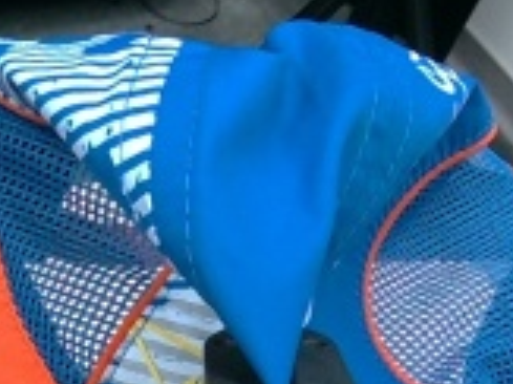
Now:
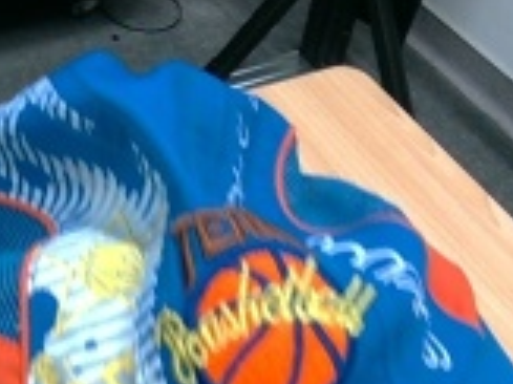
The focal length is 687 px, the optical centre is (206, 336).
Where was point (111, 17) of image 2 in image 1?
[147, 5]
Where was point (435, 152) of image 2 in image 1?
hidden
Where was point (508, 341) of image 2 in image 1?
out of view
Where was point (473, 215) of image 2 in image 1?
hidden
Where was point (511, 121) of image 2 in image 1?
out of view
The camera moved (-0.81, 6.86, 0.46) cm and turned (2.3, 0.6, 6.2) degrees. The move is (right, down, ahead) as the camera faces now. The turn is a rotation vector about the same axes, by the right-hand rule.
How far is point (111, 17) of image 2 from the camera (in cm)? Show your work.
Match in image 1: (147, 5)
Lens distortion: small
Corrected for the turn = (147, 5) rotated by (-2.3, -0.6, -6.2) degrees = (108, 46)
Disparity in y = 46 - 17 = 29 px
Pixels from centre = 46 - 336 = -290 px
Depth = (focal length × move down - pixels from centre × move ahead) / disparity = (687 × 6.86 - (-290) × 0.46) / 29 = (4712.82 - (-133.4)) / 29 = 4846.22 / 29 = 167.1 cm
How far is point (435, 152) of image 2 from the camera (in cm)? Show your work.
Match in image 1: hidden, so can't triangulate
Depth by eye ≈ 57.4 cm
